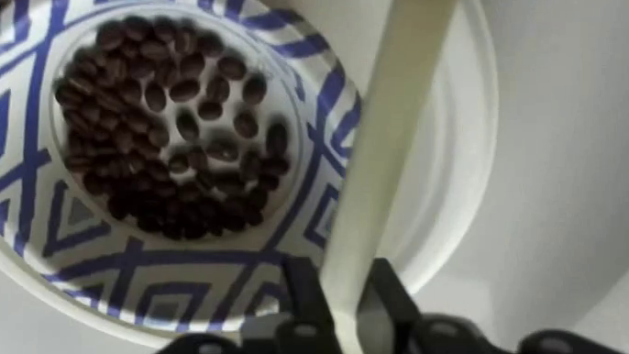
Ranking the spot at pixel (165, 182) and the spot at pixel (337, 312) by depth, the farther comes out as the spot at pixel (165, 182).
From the look of it, the spot at pixel (300, 103) is 9.6 inches from the camera.
In this image, the depth of the spot at pixel (39, 195) is roughly 9.7 inches.
The spot at pixel (446, 200) sits 9.8 inches from the camera.
The distance from the camera to the spot at pixel (543, 89) is 9.6 inches.
